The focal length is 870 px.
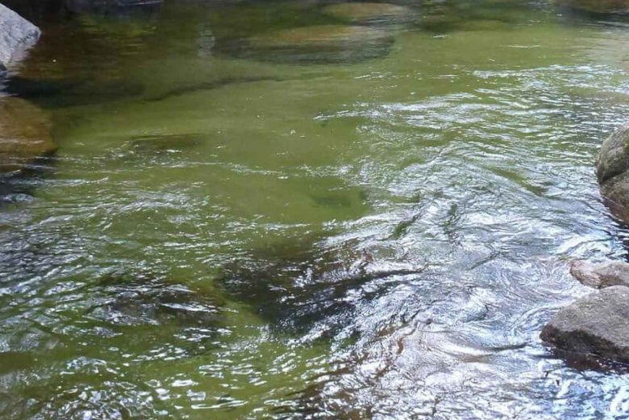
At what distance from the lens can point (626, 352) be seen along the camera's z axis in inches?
135

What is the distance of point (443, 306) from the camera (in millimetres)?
3906

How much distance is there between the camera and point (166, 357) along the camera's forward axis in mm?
3500

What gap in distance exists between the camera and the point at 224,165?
5616mm

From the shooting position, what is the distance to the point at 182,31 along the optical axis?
962 centimetres

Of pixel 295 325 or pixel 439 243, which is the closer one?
pixel 295 325

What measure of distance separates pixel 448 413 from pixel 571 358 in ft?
2.16

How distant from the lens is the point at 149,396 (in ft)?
10.7

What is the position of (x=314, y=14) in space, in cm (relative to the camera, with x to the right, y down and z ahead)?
(0, -240, 1061)

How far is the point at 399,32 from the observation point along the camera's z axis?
9.74 m

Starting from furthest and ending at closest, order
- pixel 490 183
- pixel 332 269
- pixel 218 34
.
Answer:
pixel 218 34
pixel 490 183
pixel 332 269

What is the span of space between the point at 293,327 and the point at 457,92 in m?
4.16

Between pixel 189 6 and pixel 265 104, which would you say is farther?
pixel 189 6

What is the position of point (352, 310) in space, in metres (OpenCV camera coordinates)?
(0.17, 0.45, 3.86)

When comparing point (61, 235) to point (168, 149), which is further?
point (168, 149)

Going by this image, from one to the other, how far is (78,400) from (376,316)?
129 centimetres

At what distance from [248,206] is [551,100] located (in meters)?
3.33

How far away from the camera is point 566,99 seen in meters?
7.16

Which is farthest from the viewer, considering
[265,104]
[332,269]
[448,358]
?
[265,104]

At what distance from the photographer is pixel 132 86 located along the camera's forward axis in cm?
753

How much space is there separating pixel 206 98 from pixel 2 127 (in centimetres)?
161

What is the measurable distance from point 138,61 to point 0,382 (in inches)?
217

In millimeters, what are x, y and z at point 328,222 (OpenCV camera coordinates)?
(78, 66, 4779)
